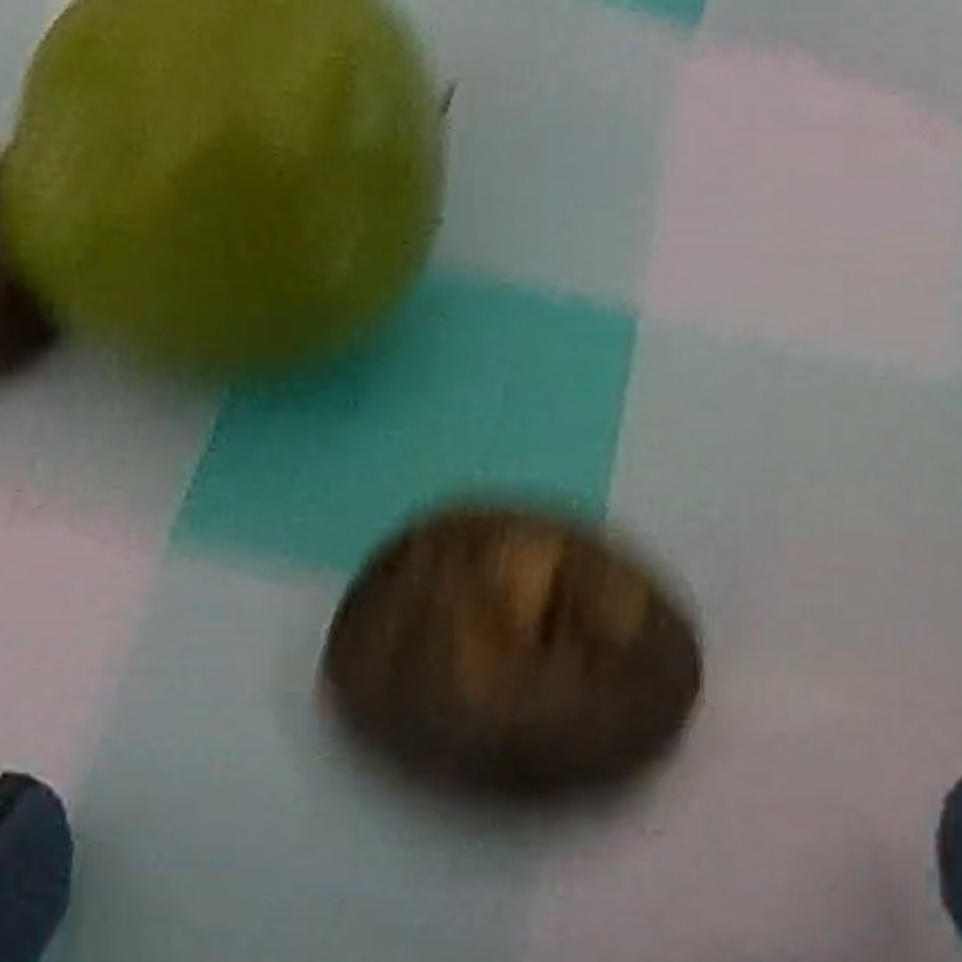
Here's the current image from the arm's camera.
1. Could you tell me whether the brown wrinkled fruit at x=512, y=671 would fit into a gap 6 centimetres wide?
yep
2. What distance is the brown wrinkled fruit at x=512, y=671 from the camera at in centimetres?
about 11.0 centimetres
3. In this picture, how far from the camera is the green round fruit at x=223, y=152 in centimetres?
about 10.9 centimetres
